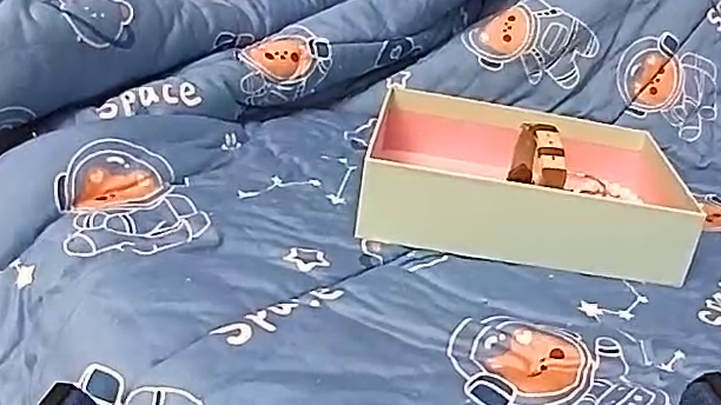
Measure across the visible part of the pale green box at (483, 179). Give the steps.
True span ≈ 19.4 cm
Edges: (365, 160), (700, 214)
Apparent span = √((700 - 365)² + (214 - 160)²) = 339 px
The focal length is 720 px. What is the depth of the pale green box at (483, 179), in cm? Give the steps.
Distance = focal length · true span / apparent span = 720 · 19.4 / 339 = 41.2 cm
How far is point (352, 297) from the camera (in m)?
0.343
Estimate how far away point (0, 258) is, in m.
0.331
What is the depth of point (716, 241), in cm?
47.0
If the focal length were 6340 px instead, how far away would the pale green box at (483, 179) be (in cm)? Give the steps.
Distance = focal length · true span / apparent span = 6340 · 19.4 / 339 = 362.8 cm
